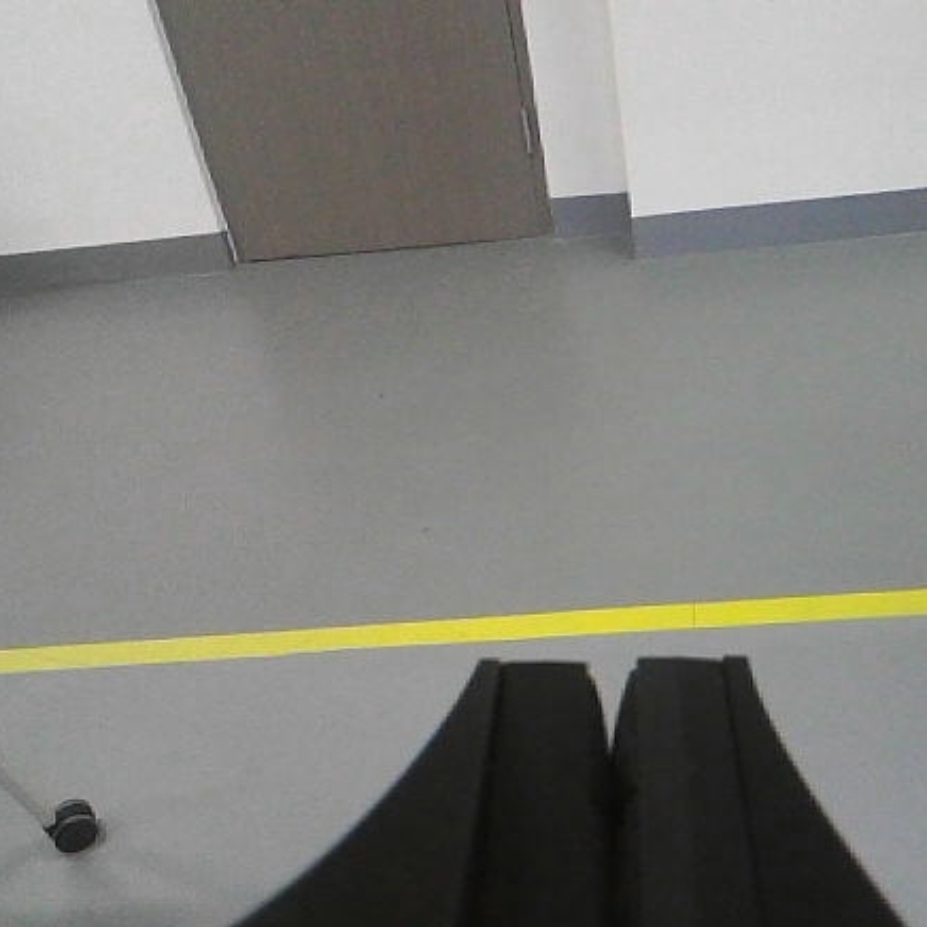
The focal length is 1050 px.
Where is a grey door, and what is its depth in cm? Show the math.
Position in the image: (351, 118)
Edges: (197, 132), (531, 103)
Apparent span = √((531 − 197)² + (132 − 103)²) = 335 px
True span ≈ 91.3 cm
Distance = focal length × true span ÷ apparent span = 1050 × 91.3 ÷ 335 = 286.2 cm
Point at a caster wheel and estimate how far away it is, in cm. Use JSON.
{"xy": [71, 821], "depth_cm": 124.6}
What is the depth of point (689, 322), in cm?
233.3
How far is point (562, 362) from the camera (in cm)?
224.1
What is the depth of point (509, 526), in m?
1.735
